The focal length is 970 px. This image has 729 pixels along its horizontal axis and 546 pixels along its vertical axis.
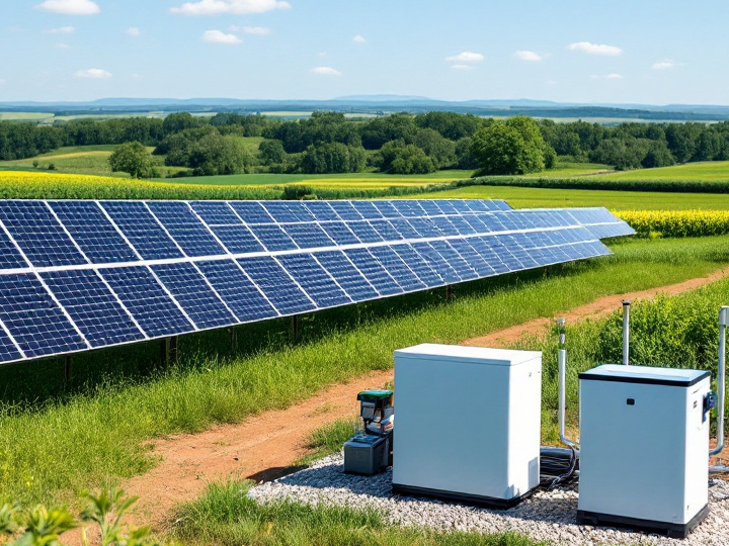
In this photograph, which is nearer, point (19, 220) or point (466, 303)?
point (19, 220)

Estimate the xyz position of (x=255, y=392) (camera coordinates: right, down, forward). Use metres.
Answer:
(-1.31, 1.45, 11.64)

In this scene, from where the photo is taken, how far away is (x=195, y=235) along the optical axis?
49.3 feet

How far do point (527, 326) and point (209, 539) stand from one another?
11.3m

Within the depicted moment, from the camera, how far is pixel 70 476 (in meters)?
8.32

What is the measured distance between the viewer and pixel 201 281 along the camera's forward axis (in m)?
13.4

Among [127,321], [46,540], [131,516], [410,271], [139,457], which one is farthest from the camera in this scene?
[410,271]

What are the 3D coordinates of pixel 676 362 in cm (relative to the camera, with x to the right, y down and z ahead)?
(408, 117, 1283)

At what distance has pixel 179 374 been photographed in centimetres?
1233

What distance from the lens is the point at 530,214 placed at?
28251mm

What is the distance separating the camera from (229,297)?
1331 cm

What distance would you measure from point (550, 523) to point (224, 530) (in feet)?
8.11

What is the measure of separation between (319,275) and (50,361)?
444cm

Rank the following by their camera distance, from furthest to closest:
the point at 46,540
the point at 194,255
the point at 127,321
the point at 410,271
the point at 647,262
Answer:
1. the point at 647,262
2. the point at 410,271
3. the point at 194,255
4. the point at 127,321
5. the point at 46,540

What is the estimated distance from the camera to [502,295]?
20083mm

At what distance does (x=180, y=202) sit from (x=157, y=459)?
770 centimetres

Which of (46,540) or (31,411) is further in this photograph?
(31,411)

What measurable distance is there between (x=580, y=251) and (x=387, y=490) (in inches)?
741

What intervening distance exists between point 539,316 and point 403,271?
2818 millimetres

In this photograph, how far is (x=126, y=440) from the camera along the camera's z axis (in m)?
9.62

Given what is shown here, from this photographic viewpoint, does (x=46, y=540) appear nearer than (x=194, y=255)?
Yes

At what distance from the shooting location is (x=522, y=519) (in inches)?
297

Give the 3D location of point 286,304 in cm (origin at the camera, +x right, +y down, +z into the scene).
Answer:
(-112, 46, 1384)
